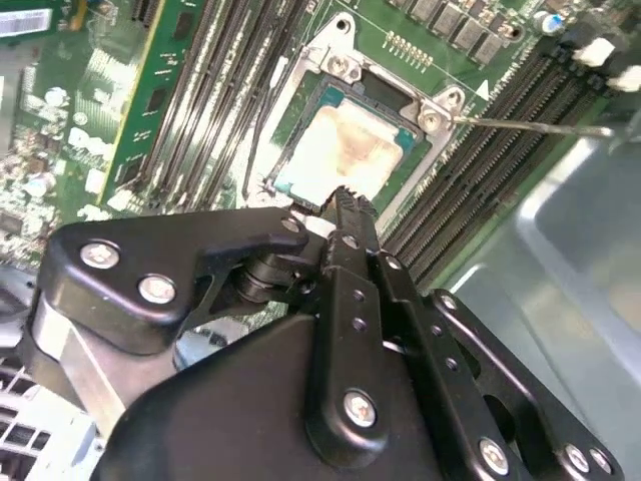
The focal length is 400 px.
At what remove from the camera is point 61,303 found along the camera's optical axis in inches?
2.55

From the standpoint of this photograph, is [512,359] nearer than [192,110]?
Yes

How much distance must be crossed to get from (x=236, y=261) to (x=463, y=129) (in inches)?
5.08

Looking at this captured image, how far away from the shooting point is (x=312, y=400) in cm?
6.3

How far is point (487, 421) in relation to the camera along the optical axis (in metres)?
0.07

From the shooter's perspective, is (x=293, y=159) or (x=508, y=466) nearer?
(x=508, y=466)

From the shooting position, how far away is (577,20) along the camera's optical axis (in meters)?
0.15

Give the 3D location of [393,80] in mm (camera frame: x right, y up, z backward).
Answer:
(31, 65, -162)

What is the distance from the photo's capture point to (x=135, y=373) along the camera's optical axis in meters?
0.06

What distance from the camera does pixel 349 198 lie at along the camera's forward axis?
0.519 ft

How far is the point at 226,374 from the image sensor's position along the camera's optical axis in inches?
2.54

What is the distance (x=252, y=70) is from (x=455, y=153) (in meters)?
0.10

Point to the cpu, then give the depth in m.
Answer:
(346, 150), 0.175 m

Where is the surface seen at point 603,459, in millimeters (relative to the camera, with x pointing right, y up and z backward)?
(61, -47, -84)

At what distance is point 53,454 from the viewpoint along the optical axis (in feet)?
0.70

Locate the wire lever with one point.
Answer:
(531,124)

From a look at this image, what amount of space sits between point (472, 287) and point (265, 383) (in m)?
0.17

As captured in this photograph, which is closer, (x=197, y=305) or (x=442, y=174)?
(x=197, y=305)

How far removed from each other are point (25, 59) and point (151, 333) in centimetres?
15.9
